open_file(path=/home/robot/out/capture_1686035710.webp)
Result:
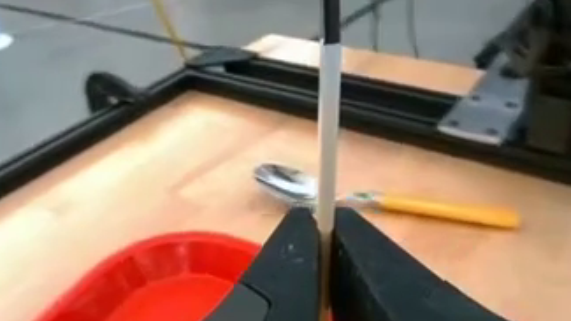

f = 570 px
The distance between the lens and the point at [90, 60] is 318.2 centimeters.
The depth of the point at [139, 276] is 36.1 centimeters.
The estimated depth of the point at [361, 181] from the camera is 46.2 centimeters.
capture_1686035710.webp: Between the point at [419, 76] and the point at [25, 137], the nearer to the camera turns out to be the point at [419, 76].
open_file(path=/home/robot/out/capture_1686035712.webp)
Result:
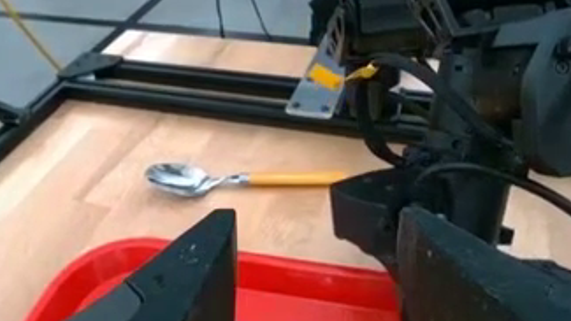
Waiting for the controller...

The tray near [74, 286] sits 44.3 centimeters from the camera.
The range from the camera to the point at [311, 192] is 53.5 centimeters.
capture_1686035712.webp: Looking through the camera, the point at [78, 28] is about 290.3 centimeters away.
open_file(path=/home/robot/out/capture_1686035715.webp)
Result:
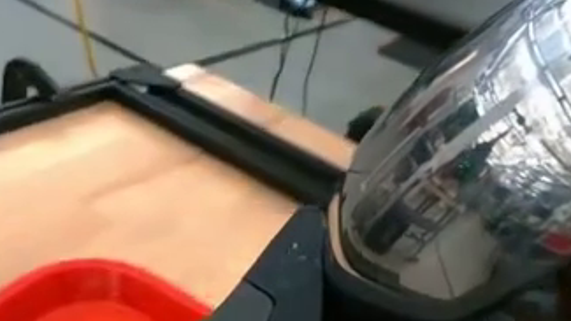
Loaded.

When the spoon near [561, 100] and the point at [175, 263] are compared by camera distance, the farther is the point at [175, 263].
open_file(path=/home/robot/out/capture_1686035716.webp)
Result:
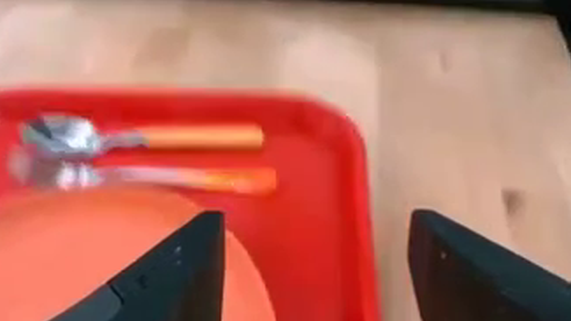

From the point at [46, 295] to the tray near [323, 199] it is 20.5 centimeters.
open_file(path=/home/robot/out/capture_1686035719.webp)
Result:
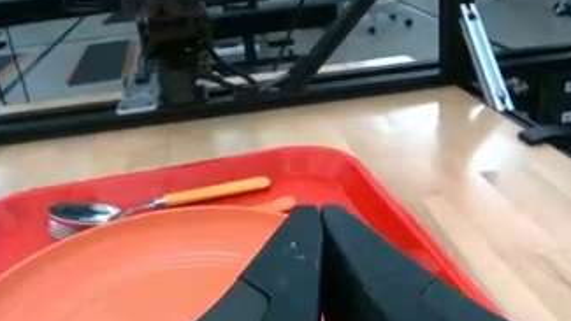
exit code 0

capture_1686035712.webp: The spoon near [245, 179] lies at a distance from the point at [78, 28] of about 267.4 centimeters.
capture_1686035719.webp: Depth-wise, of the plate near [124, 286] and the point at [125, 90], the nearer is the plate near [124, 286].
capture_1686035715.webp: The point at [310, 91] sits 317.4 centimeters from the camera.
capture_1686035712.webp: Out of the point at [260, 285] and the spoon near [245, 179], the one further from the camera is the spoon near [245, 179].
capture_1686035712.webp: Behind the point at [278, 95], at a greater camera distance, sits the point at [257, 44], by 10.3 centimeters.
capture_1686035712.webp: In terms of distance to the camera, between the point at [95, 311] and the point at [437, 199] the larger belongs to the point at [437, 199].
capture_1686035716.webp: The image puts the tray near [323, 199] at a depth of 43.4 centimeters.
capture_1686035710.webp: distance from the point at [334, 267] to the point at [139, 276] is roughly 29.7 centimeters
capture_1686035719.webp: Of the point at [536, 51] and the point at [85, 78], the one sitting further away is the point at [85, 78].
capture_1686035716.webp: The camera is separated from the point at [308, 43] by 57.1 centimeters.
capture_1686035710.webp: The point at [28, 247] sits 41.6 centimeters from the camera.
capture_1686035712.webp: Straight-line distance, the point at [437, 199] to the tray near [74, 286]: 28.7 centimeters.
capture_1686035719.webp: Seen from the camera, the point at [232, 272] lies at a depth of 39.7 centimeters.
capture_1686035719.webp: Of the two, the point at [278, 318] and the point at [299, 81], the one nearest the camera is the point at [278, 318].
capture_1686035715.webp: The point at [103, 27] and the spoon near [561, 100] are 342.6 centimeters apart.
